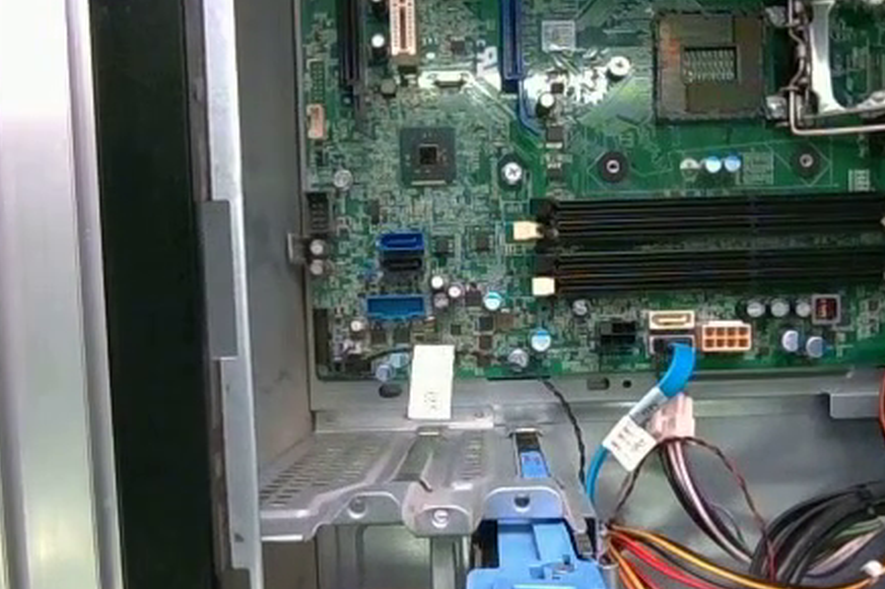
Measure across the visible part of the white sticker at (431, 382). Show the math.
Actual span ≈ 2.5 cm
Edges: (429, 421), (433, 346)
Apparent span = sqrt((433 - 429)^2 + (421 - 346)^2) = 75 px
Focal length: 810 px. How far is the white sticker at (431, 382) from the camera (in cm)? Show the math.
Depth = focal length * actual span / apparent span = 810 * 2.5 / 75 = 27.0 cm
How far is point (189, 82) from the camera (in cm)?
15.6
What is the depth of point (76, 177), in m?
0.331
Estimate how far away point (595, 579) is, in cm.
14.2
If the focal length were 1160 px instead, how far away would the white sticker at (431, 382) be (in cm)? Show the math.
Depth = focal length * actual span / apparent span = 1160 * 2.5 / 75 = 38.7 cm
